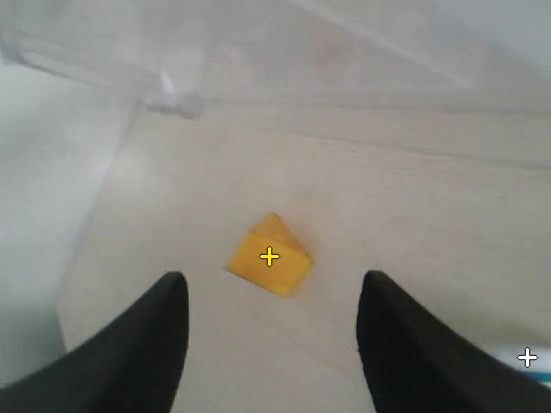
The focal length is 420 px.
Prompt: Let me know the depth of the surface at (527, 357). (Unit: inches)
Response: approx. 7 in

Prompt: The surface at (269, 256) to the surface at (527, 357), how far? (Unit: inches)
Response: approx. 6 in

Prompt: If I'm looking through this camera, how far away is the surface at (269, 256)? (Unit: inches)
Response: approx. 11 in

